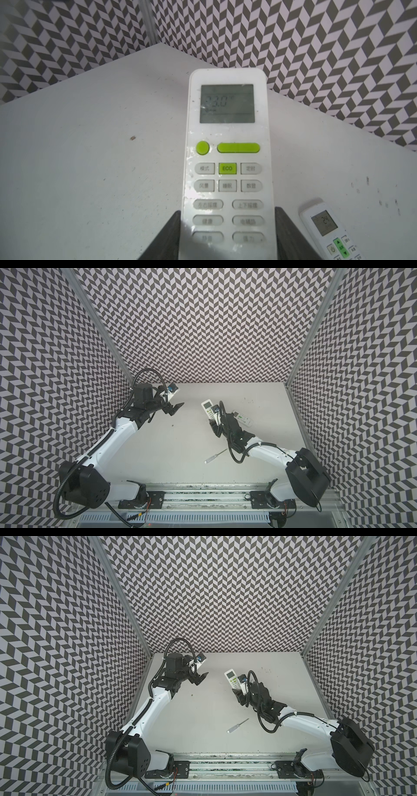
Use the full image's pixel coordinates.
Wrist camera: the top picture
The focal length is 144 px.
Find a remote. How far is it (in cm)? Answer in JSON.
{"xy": [227, 157], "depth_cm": 8.9}
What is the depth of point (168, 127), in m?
0.352
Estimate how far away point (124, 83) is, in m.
0.446
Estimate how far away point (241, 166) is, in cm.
8.7
